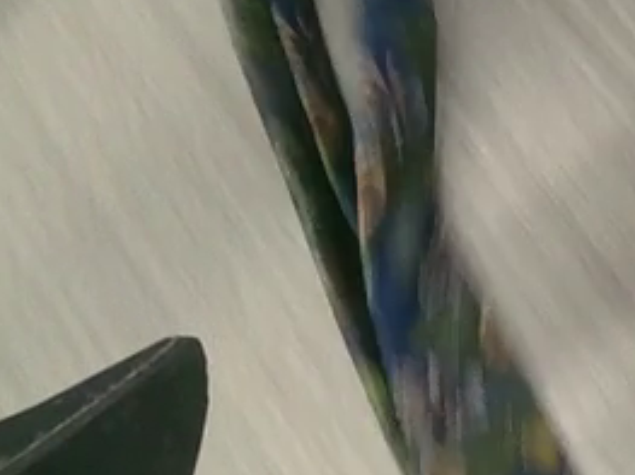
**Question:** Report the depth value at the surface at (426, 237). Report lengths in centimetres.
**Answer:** I'd estimate 29.2 centimetres.

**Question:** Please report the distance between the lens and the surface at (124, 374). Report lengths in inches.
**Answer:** The depth is 5.1 inches.

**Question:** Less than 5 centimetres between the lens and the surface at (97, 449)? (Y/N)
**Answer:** N

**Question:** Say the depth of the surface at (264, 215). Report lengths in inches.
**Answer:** Somewhere near 12.6 inches.

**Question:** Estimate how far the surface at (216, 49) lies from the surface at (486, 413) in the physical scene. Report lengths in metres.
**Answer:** Around 0.151 metres.

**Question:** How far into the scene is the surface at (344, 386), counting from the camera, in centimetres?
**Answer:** Around 30.9 centimetres.

